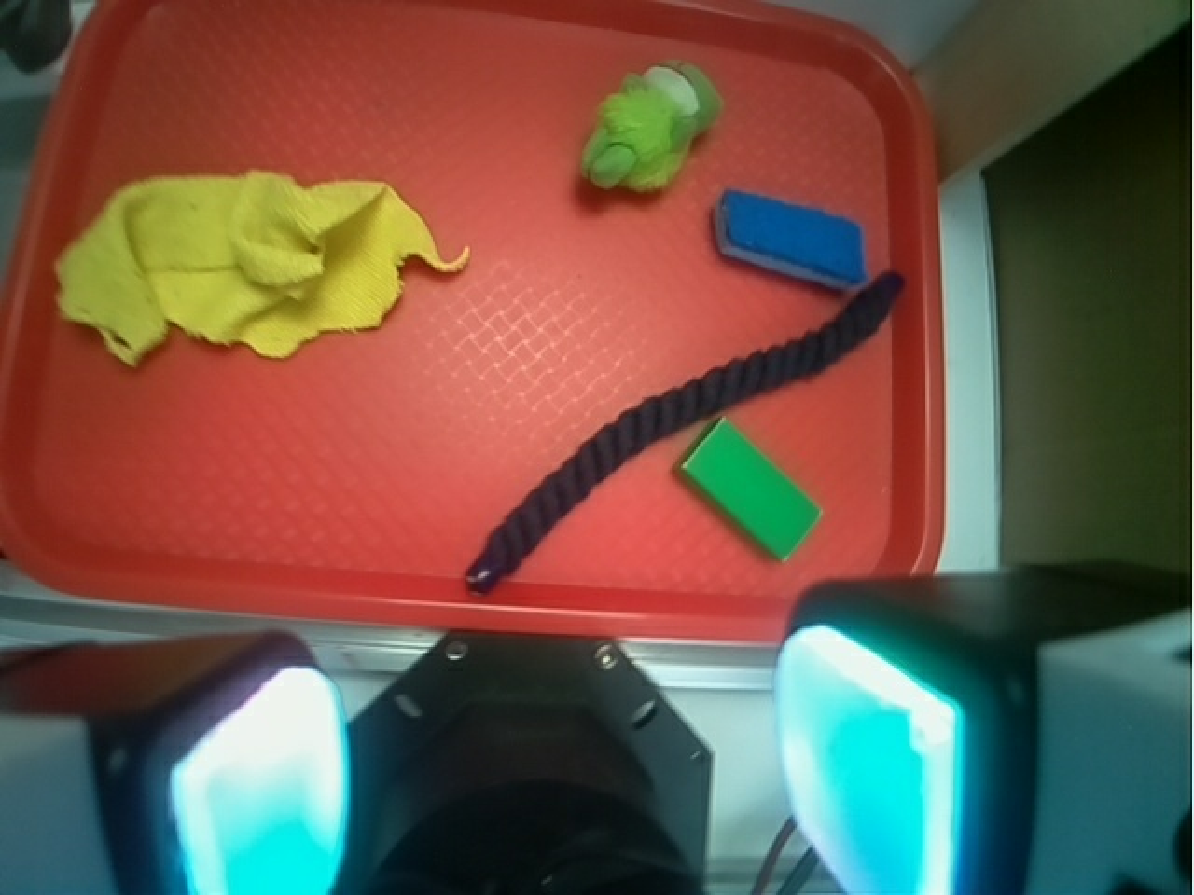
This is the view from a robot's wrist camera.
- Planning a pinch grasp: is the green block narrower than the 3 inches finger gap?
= Yes
